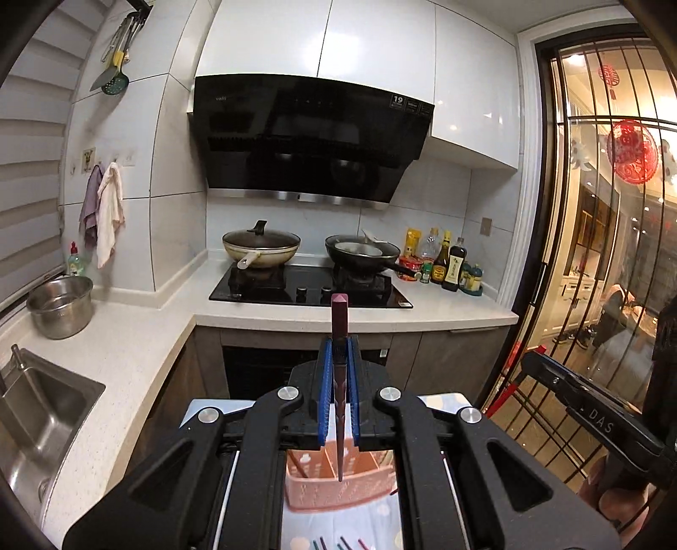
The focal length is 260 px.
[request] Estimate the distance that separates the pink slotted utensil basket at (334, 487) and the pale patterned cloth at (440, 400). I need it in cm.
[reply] 40.6 centimeters
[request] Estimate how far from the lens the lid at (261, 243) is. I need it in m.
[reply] 0.935 meters
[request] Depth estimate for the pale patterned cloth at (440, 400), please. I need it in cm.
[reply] 56.6 centimeters
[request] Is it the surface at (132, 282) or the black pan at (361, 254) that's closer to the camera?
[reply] the surface at (132, 282)
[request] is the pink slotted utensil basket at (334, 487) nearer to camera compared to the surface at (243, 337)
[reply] yes
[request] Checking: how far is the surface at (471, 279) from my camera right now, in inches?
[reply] 47.2 inches
